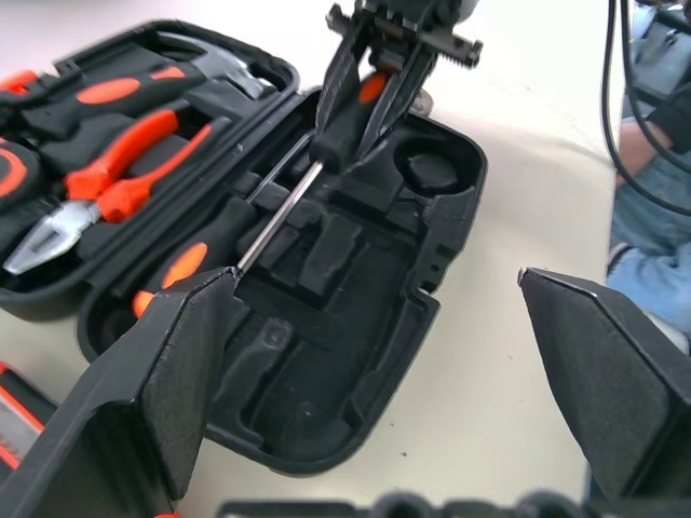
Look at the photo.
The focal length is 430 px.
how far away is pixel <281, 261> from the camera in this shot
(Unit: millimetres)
230

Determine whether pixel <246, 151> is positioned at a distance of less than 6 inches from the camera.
no

